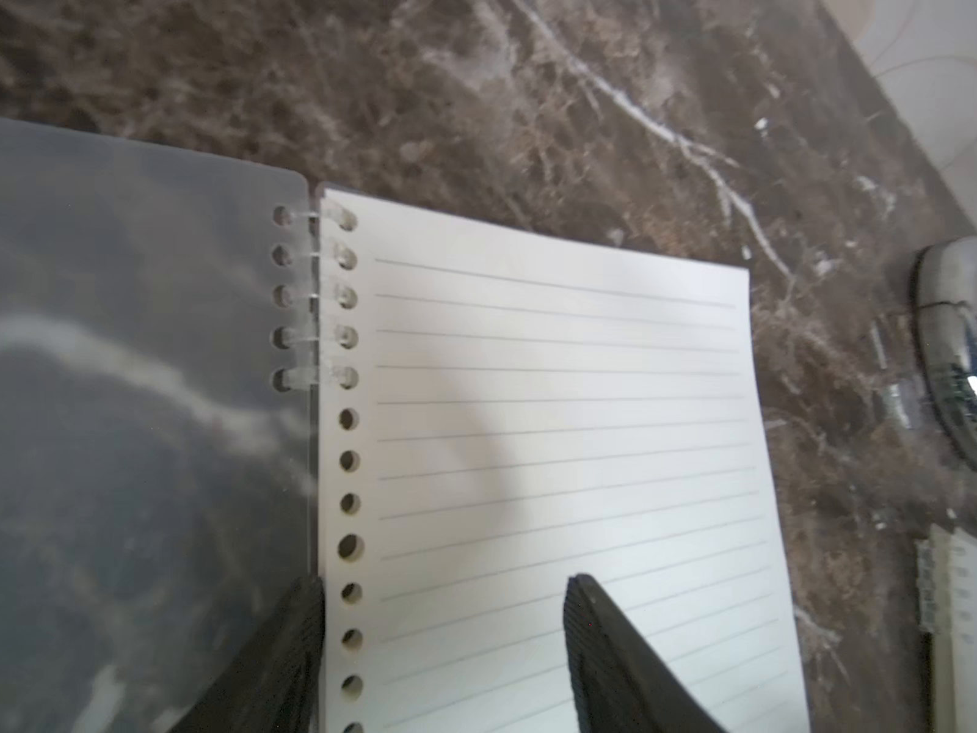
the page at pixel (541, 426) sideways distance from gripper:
right 32 mm
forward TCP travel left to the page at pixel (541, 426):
45 mm
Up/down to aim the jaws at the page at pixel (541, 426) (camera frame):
up
